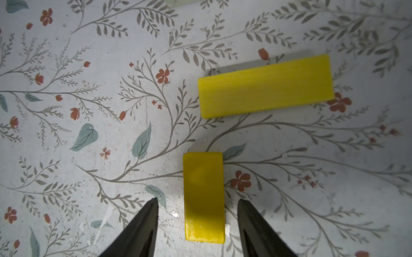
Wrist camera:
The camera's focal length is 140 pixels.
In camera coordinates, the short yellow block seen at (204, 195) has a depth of 105 millimetres.
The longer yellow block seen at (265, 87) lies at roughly 101 millimetres from the camera.
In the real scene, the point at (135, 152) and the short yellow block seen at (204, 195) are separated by 72 millimetres, point to point.
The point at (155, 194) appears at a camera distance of 128 millimetres.
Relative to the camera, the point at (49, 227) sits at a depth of 146 millimetres.
